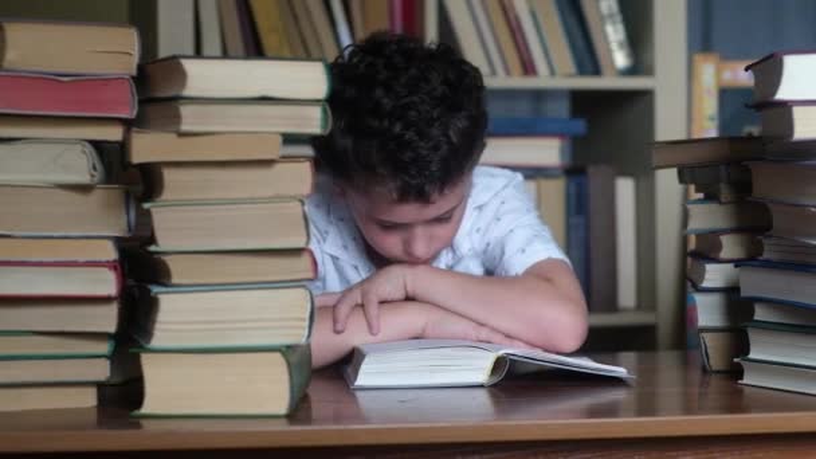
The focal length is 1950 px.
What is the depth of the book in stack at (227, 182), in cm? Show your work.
Edge pixels: (144, 183), (312, 178)
Physical size ≈ 14.7 cm
Size in pixels = √((312 − 144)² + (183 − 178)²) = 168 px
Distance from the camera = focal length × physical size ÷ size in pixels = 1950 × 14.7 ÷ 168 = 170.6 cm
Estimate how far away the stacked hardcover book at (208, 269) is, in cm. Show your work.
Edge pixels: (126, 267), (315, 267)
Physical size ≈ 16.4 cm
Size in pixels = 315 − 126 = 189 px
Distance from the camera = focal length × physical size ÷ size in pixels = 1950 × 16.4 ÷ 189 = 169.2 cm
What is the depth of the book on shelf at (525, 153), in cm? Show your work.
Edge pixels: (482, 152), (570, 152)
Physical size ≈ 14.0 cm
Size in pixels = 570 − 482 = 88 px
Distance from the camera = focal length × physical size ÷ size in pixels = 1950 × 14.0 ÷ 88 = 310.2 cm
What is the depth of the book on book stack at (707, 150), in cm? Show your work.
Edge pixels: (650, 156), (764, 146)
Physical size ≈ 11.7 cm
Size in pixels = √((764 − 650)² + (156 − 146)²) = 114 px
Distance from the camera = focal length × physical size ÷ size in pixels = 1950 × 11.7 ÷ 114 = 200.1 cm
